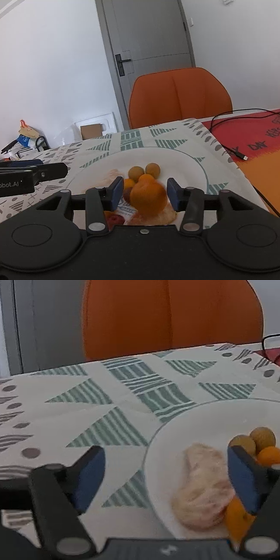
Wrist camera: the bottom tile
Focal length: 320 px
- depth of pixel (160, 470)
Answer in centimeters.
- approximately 23.8 cm
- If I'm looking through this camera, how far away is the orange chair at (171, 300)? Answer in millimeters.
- approximately 731 mm
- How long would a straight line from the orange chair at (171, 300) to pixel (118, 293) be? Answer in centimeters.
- approximately 15.8 cm
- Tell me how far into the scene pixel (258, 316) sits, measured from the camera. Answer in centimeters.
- approximately 73.6 cm
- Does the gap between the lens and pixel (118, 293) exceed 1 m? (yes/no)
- no
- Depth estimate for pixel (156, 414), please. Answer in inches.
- approximately 13.7 in
